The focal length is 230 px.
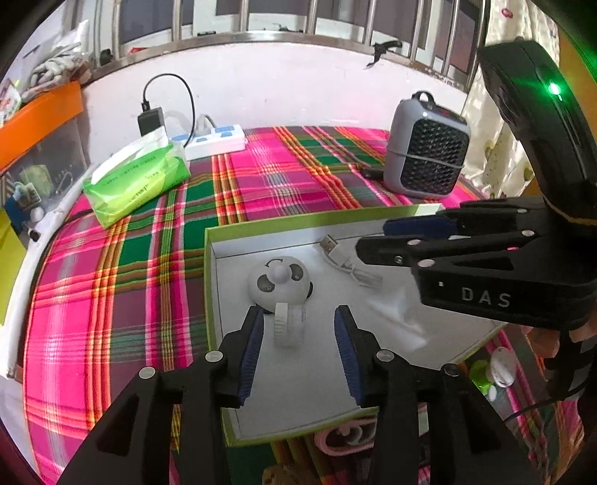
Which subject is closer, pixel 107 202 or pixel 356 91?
pixel 107 202

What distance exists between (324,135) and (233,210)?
0.291 metres

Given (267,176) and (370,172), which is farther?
(370,172)

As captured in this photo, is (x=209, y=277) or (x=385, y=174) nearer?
(x=209, y=277)

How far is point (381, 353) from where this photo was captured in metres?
0.077

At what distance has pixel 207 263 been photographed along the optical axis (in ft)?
0.493

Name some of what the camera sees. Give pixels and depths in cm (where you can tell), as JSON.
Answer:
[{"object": "white USB cable", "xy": [349, 261]}, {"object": "green tissue pack", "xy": [138, 183], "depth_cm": 21.8}, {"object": "grey heater", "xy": [425, 153], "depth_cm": 22.9}, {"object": "white power strip", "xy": [213, 140], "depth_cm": 31.2}, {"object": "white panda-faced gadget", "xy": [279, 284], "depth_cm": 15.6}]

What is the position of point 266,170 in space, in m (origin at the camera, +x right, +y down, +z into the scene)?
(-0.043, -0.113, 0.296)

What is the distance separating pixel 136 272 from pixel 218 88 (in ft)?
1.312

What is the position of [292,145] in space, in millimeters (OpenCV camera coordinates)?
(-10, -188, 367)

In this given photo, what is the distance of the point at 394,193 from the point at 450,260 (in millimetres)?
229

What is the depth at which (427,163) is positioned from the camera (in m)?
0.239

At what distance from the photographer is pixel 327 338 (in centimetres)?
15.1

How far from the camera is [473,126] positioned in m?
0.494

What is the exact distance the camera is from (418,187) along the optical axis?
0.260 meters

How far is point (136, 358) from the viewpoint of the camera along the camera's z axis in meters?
0.124

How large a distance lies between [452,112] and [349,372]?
308mm

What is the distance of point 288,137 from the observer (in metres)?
0.392
